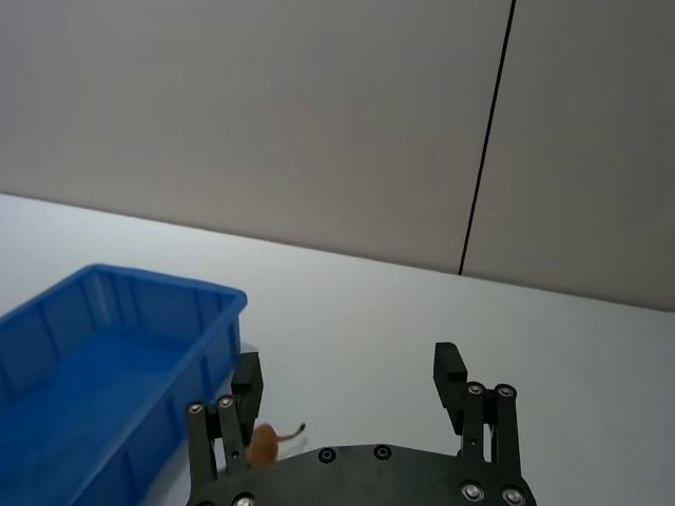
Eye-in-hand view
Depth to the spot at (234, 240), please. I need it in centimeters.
Estimated at 63.6 cm.
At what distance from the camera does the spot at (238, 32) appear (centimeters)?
Estimated at 52.2 cm.
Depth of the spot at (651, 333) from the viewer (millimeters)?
It's roughly 477 mm from the lens.
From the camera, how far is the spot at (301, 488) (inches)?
3.8 in, roughly.
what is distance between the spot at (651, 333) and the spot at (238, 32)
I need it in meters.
Just about 0.616 m.
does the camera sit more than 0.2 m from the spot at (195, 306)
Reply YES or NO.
YES
